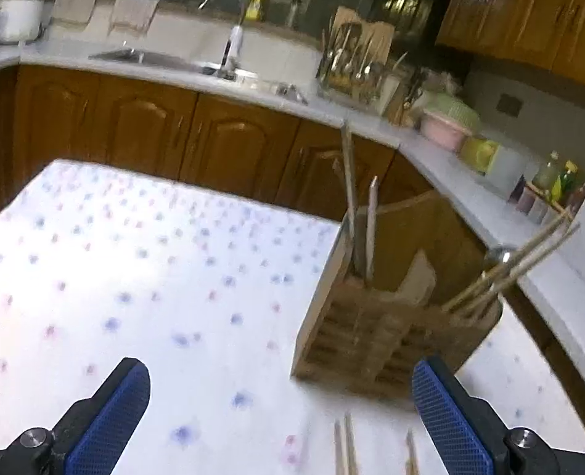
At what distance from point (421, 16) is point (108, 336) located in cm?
204.0

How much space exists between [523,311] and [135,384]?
69.0cm

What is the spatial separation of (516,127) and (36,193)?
1.68 meters

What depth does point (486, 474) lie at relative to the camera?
0.203 ft

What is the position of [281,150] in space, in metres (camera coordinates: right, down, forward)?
(-0.037, -0.296, 1.276)

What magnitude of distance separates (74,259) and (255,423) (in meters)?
0.25

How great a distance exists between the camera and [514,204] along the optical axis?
110.1cm

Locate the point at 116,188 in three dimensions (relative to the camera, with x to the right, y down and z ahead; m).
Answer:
(-0.250, -0.073, 0.500)

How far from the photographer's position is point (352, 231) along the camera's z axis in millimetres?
279

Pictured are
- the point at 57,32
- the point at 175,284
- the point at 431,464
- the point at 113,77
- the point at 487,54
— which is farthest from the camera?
the point at 57,32

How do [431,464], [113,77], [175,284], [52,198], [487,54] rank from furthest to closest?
[487,54], [113,77], [52,198], [175,284], [431,464]

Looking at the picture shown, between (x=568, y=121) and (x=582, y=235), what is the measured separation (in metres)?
0.61

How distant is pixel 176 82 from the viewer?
3.679 feet

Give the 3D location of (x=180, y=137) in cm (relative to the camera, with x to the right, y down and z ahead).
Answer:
(-37.5, -34.3, 121.8)

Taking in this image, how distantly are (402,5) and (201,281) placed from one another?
74.18 inches

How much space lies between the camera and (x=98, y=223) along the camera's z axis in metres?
0.42

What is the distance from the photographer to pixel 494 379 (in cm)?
40.0

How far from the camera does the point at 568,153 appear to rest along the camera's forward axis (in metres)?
1.09

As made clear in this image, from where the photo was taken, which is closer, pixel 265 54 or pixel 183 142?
pixel 183 142

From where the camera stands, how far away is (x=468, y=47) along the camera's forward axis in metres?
1.37

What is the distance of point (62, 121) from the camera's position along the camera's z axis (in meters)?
1.13

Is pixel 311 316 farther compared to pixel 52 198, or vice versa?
pixel 52 198

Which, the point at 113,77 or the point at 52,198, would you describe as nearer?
the point at 52,198
